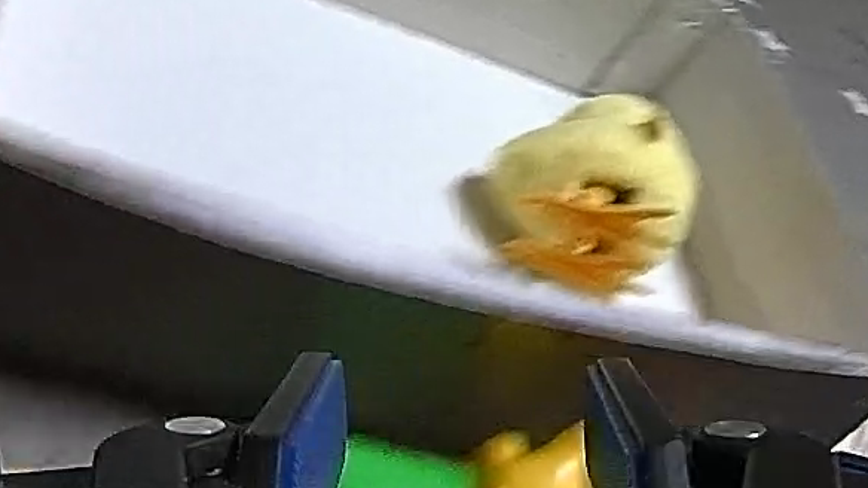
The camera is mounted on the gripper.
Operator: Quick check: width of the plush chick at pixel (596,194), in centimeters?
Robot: 6.9 cm.
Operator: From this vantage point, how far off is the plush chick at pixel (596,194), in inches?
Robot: 13.7 in.
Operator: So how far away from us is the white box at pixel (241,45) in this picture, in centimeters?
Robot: 37.1 cm.
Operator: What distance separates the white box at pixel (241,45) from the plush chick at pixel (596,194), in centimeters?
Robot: 13.0 cm.
